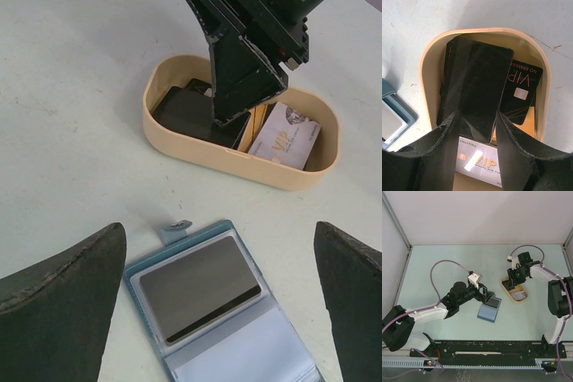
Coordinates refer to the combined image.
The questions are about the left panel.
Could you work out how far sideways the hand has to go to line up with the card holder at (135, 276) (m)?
0.067 metres left
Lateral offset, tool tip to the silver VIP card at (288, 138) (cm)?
6.7 centimetres right
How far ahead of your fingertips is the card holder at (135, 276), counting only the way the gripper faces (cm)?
3.9 centimetres
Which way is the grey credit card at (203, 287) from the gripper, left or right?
left
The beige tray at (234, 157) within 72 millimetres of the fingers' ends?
nope
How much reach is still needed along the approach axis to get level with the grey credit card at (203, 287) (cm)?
3.4 centimetres
